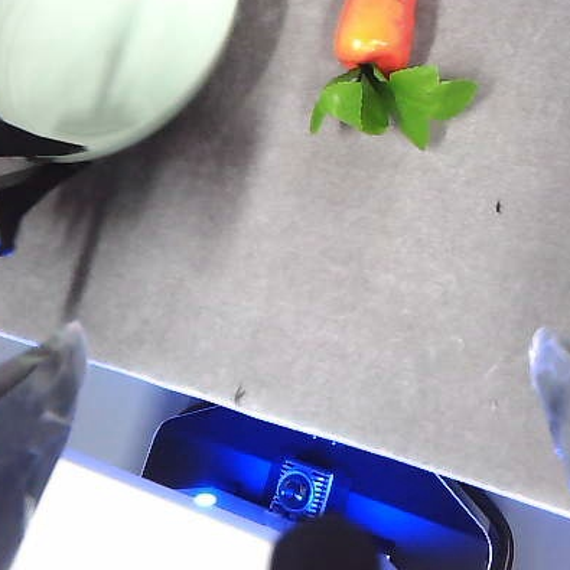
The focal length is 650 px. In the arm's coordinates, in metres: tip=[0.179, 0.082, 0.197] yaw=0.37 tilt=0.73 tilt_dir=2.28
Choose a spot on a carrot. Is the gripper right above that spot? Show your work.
Carrot: pixel (378, 13)
Going straight down, the gripper lands at: (422, 397)
Error right in the image ≈ -0.010 m
Error up in the image ≈ 0.182 m
Image right, in the arm's axes = (cos(yaw), sin(yaw)) = (cos(0.37), sin(0.37)) = (0.932, 0.362)
Image up, in the arm's axes = (-sin(yaw), cos(yaw)) = (-0.362, 0.932)
Move = error right · image right + error up · image up = -0.010 · (0.932, 0.362) + 0.182 · (-0.362, 0.932) = (-0.075, 0.166) m
Goal = tip + move = (0.179, 0.082) + (-0.075, 0.166) = (0.104, 0.248) m
Length of the move = √((-0.075)² + 0.166²) = 0.182 m
Lined up (within 0.02 m)? 0.182 ≥ 0.02, so no
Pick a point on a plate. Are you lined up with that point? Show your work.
Plate: pixel (103, 20)
Going straight down, the gripper lands at: (422, 397)
Error right in the image ≈ -0.195 m
Error up in the image ≈ 0.235 m
Image right, in the arm's axes = (cos(yaw), sin(yaw)) = (cos(0.37), sin(0.37)) = (0.932, 0.362)
Image up, in the arm's axes = (-sin(yaw), cos(yaw)) = (-0.362, 0.932)
Move = error right · image right + error up · image up = -0.195 · (0.932, 0.362) + 0.235 · (-0.362, 0.932) = (-0.267, 0.148) m
Goal = tip + move = (0.179, 0.082) + (-0.267, 0.148) = (-0.088, 0.230) m
Length of the move = √((-0.267)² + 0.148²) = 0.305 m
Lined up (within 0.02 m)? 0.305 ≥ 0.02, so no
